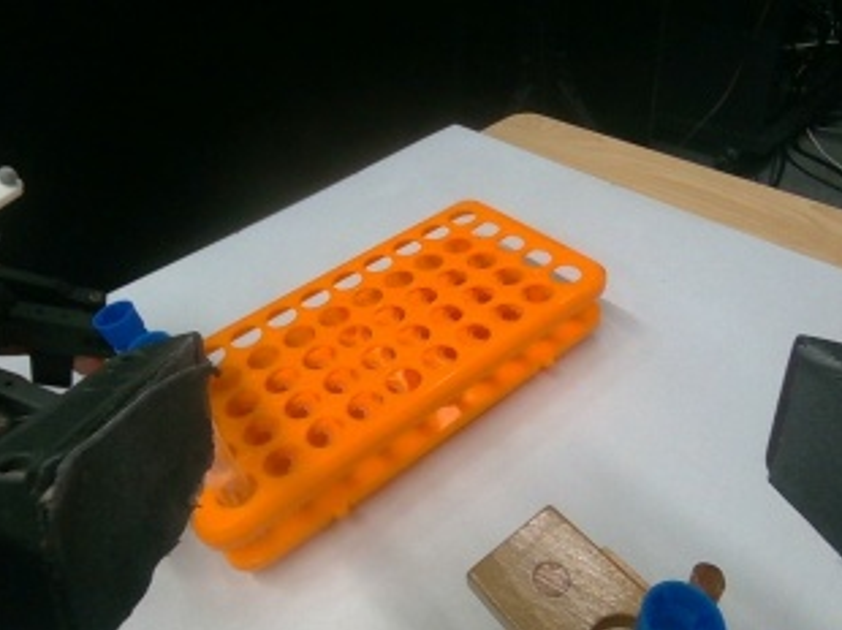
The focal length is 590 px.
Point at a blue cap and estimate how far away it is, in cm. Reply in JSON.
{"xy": [680, 617], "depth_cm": 12.0}
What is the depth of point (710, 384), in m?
0.317
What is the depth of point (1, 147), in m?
0.862
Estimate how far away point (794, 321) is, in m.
0.340
